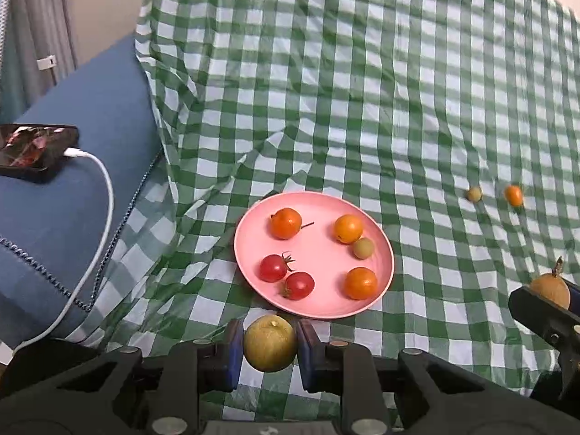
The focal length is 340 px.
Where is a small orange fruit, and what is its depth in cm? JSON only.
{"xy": [360, 283], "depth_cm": 37.8}
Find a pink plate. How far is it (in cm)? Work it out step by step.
Position in the image: (317, 254)
Endpoints: (236, 232), (391, 278)
Span in pixels = √((391 - 236)² + (278 - 232)²) = 162 px
True span ≈ 20.0 cm
Depth = focal length × true span / span in pixels = 340 × 20.0 / 162 = 42.0 cm
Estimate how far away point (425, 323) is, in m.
0.376
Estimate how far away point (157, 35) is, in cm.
50.3
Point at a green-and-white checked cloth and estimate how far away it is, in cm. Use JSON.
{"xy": [385, 76], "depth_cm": 59.1}
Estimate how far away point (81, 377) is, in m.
0.075
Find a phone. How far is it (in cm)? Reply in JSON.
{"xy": [10, 149], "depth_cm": 26.7}
